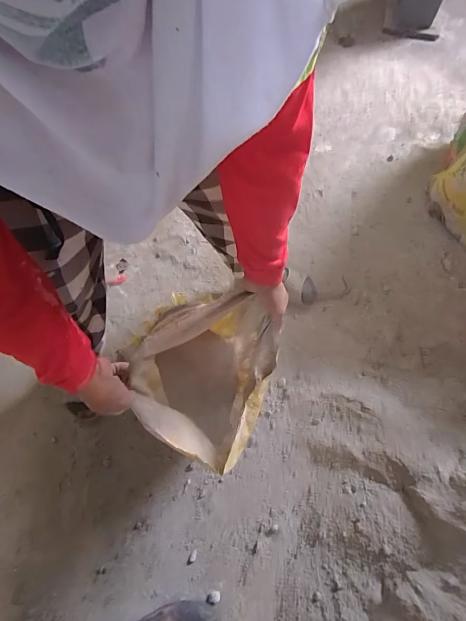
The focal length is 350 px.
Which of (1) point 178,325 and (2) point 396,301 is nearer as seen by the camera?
(1) point 178,325

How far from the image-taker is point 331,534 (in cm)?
85.1

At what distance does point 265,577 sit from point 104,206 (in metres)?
0.95

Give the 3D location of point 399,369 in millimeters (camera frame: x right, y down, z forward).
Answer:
(489, 176, 1018)

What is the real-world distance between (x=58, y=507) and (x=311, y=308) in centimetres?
92.3

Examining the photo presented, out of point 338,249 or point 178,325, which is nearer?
point 178,325

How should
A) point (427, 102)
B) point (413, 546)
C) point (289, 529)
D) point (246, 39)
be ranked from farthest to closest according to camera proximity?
point (427, 102)
point (289, 529)
point (413, 546)
point (246, 39)

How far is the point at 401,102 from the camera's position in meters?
1.53

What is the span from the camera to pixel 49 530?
88.3 cm

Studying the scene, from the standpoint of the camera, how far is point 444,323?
109.3cm

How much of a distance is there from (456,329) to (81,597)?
4.134ft

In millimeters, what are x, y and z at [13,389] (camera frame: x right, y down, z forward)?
(-649, 236, 1016)

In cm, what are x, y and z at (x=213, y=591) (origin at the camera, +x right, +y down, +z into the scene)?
(-4.7, 68.8, 82.3)

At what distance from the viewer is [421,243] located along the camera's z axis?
122.4 cm

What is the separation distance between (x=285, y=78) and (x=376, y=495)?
937 mm

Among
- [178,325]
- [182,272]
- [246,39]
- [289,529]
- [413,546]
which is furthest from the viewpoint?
[182,272]

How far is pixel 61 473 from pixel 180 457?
0.33m

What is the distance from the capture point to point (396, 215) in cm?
128.1

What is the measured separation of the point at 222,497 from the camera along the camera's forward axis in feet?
2.98

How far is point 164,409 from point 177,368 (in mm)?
136

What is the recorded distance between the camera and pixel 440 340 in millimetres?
1057

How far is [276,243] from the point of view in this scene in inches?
19.06

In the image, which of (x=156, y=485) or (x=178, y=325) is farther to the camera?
(x=156, y=485)
